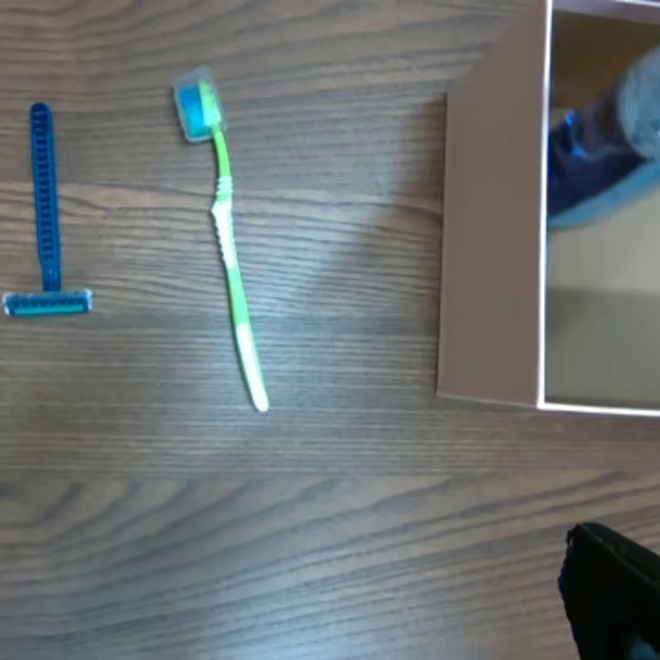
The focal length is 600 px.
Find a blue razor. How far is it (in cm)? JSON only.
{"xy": [46, 303], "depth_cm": 30.7}
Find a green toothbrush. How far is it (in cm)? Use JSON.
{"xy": [197, 101], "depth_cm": 32.4}
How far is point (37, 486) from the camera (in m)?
0.312
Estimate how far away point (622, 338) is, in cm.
36.7
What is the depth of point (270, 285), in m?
0.337
